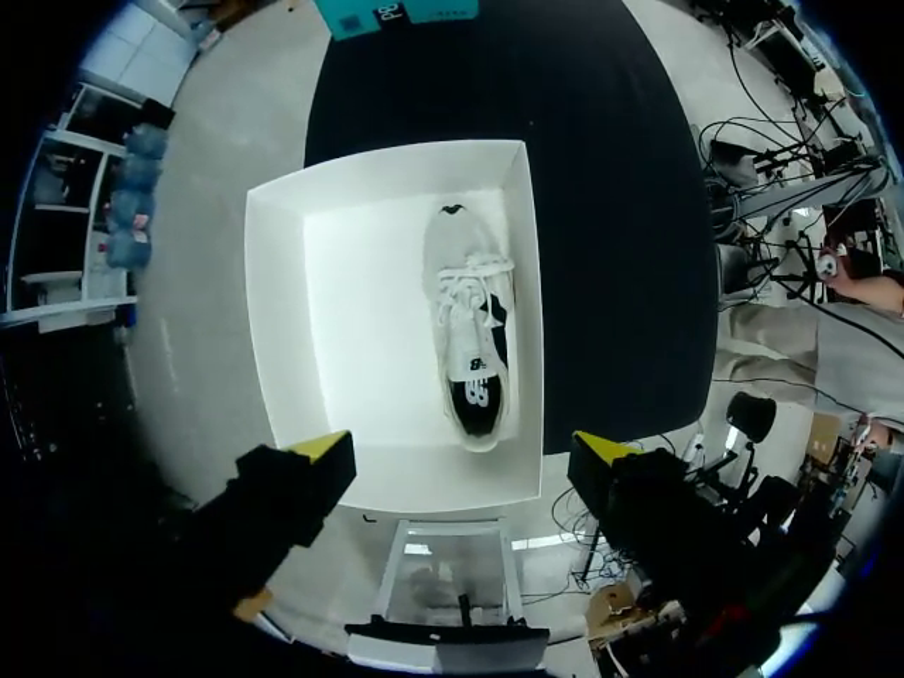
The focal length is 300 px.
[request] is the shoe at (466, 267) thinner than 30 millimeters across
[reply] no
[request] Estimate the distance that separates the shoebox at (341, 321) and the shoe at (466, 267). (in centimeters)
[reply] 20 centimeters
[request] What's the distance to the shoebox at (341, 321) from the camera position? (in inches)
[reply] 16 inches
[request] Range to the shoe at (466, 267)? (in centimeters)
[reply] 32 centimeters
